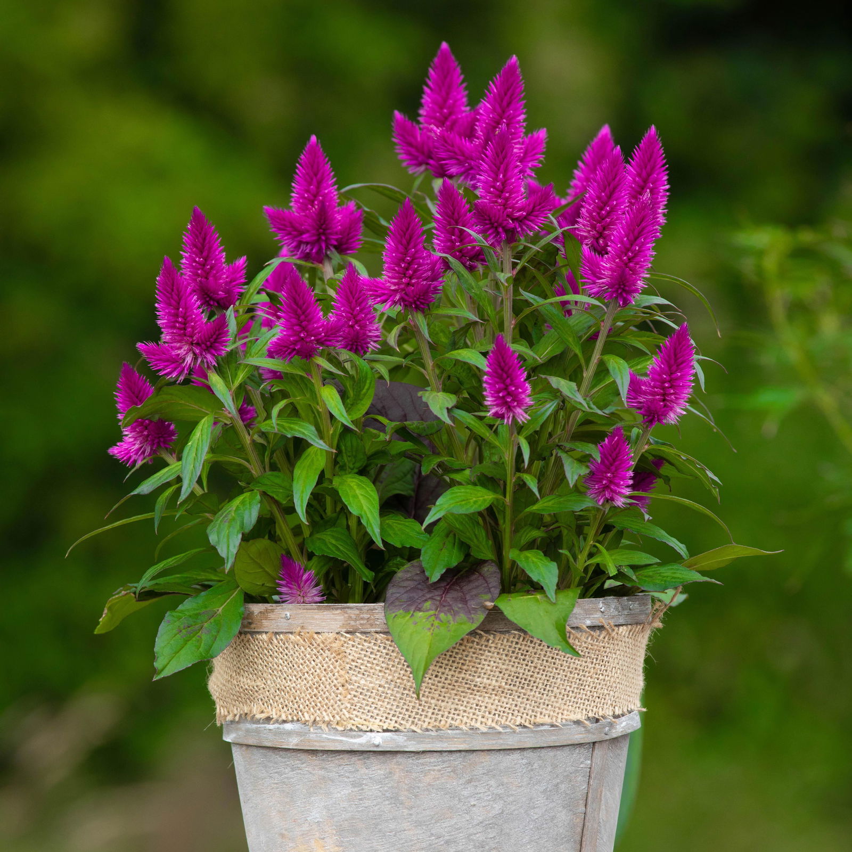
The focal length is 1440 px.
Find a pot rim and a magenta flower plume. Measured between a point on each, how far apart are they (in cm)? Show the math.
Pot rim: pixel (377, 614), depth: about 79.3 cm
Magenta flower plume: pixel (434, 115), depth: about 85.7 cm
Difference across the image: about 29.0 cm
Depth difference = 85.7 - 79.3 = 6.4 cm
Straight-line distance = sqrt(difference across the image^2 + depth difference^2) = sqrt(29.0^2 + 6.4^2) = 29.7 cm
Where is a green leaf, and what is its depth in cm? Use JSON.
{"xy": [435, 611], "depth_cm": 76.7}
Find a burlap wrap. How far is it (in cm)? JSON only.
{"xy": [447, 685], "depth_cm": 79.2}
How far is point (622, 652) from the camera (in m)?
0.842
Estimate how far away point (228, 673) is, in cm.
85.7
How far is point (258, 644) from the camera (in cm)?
82.6
